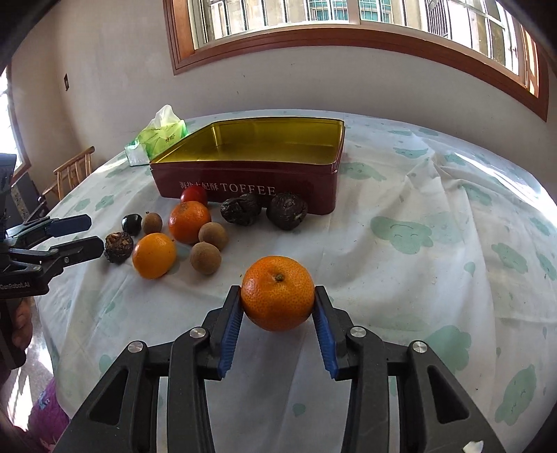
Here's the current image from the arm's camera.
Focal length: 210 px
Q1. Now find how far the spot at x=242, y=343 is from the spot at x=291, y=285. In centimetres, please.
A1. 5.4 centimetres

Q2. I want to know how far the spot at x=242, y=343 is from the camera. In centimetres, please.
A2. 11.9 centimetres

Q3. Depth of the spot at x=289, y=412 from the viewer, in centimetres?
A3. 8.6 centimetres

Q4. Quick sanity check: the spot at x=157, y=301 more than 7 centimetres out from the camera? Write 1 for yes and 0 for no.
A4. 1

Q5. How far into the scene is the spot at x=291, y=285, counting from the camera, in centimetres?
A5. 10.2 centimetres

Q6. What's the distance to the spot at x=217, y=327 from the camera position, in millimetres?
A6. 78 millimetres

